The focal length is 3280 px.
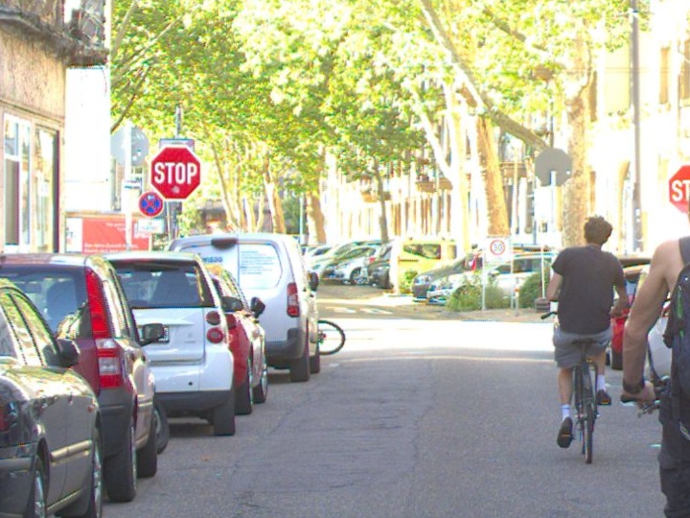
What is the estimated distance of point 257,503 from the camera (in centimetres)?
2014

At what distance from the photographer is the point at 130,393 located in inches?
780

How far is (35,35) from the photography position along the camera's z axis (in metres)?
44.0

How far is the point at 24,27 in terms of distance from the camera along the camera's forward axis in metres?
43.6

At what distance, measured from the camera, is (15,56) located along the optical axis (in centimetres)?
4323
